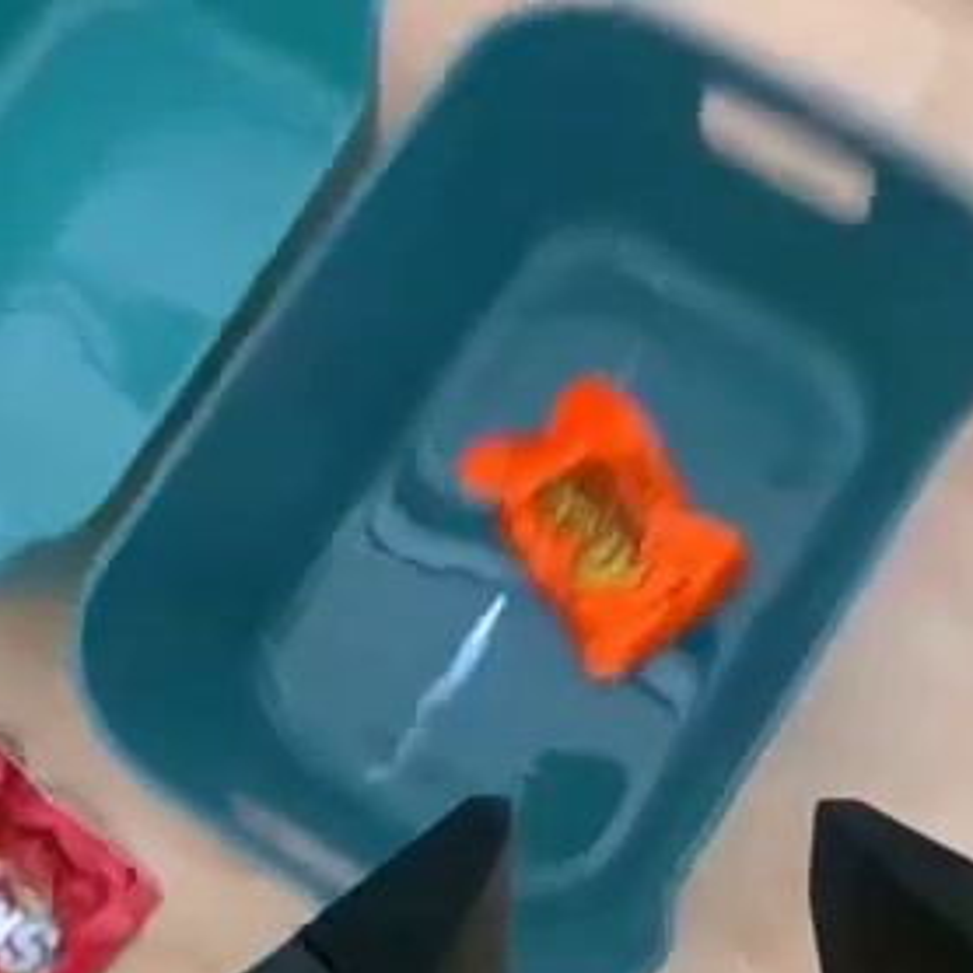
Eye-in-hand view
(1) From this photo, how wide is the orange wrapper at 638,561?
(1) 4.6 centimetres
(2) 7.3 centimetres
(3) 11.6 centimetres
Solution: (1) 4.6 centimetres
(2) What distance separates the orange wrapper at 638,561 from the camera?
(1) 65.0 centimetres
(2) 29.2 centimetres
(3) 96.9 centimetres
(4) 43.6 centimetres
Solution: (2) 29.2 centimetres
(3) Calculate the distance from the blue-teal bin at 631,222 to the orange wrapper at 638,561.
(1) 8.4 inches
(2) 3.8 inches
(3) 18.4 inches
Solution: (2) 3.8 inches
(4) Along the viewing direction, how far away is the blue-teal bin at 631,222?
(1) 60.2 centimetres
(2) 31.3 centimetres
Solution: (2) 31.3 centimetres
